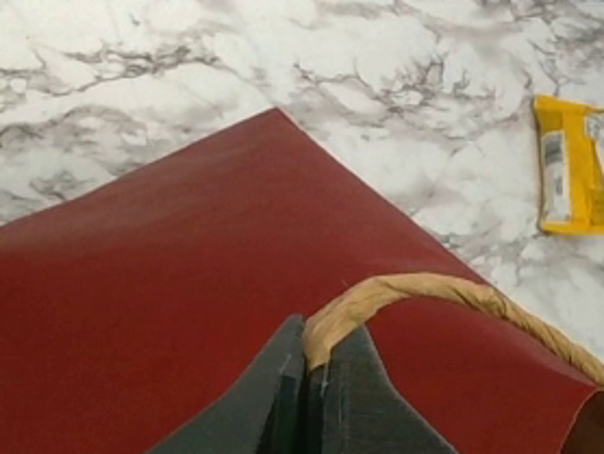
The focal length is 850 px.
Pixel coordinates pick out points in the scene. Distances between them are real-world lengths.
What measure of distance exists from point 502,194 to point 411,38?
0.146 meters

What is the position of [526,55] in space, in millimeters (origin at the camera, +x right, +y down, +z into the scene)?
(203, -154, 755)

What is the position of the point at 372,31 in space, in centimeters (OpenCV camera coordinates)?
(5.5, -15.2, 65.9)

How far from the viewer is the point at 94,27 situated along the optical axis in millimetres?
530

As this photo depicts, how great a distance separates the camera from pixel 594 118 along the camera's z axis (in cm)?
73.0

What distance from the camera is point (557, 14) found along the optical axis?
2.647 feet

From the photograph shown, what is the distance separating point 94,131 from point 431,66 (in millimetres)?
295

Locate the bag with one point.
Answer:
(48, 326)

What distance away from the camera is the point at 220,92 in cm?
56.0

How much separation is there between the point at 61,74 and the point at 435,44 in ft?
1.043

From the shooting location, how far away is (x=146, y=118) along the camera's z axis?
1.717 ft

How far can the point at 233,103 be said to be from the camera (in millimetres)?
563

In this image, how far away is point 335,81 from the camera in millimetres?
618

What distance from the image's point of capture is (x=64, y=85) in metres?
0.503

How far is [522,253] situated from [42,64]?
1.216 ft
